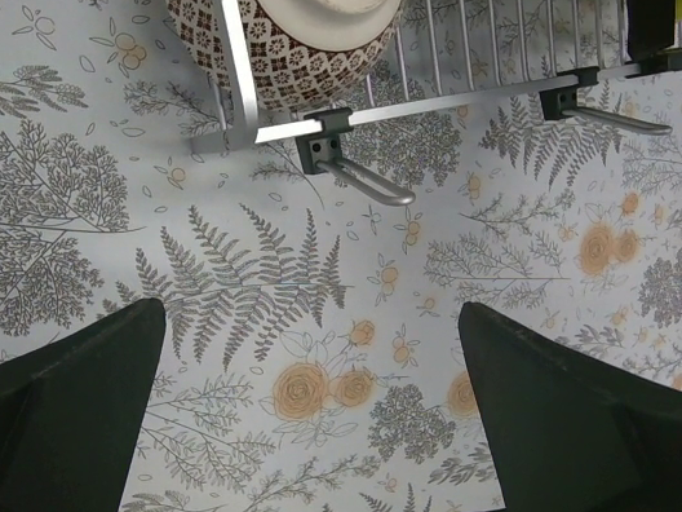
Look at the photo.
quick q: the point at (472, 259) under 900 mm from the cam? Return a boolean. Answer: true
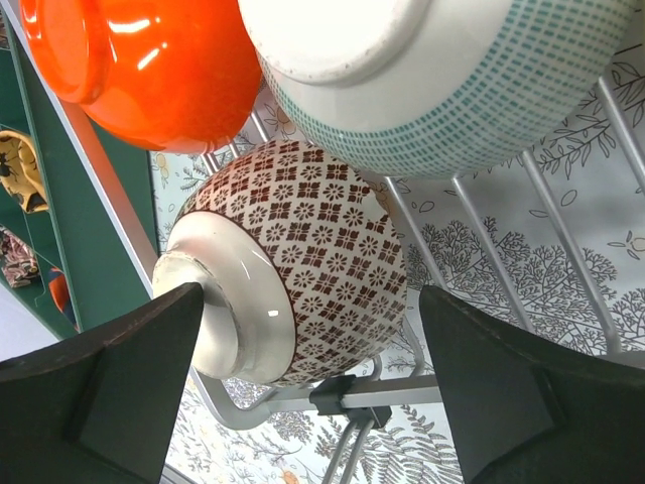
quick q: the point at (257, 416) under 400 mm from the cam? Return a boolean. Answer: true
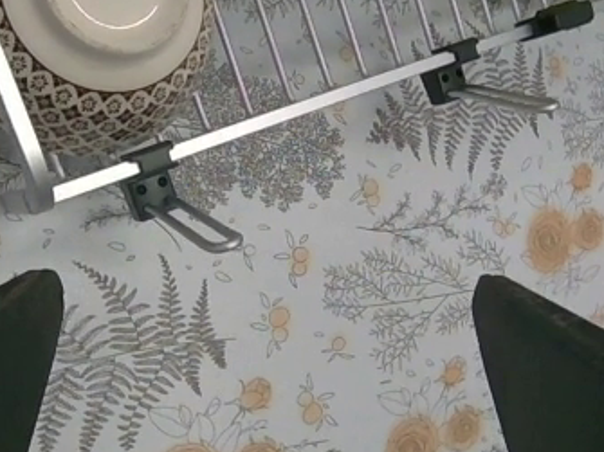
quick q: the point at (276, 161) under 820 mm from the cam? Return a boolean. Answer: true
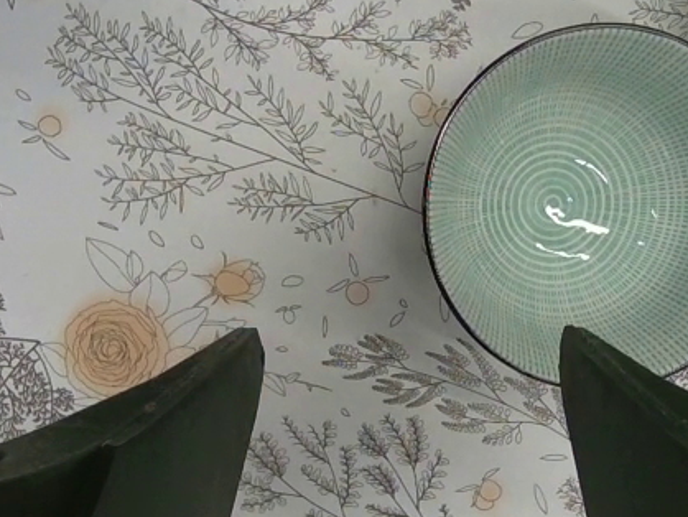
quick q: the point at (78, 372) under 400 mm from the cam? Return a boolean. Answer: true
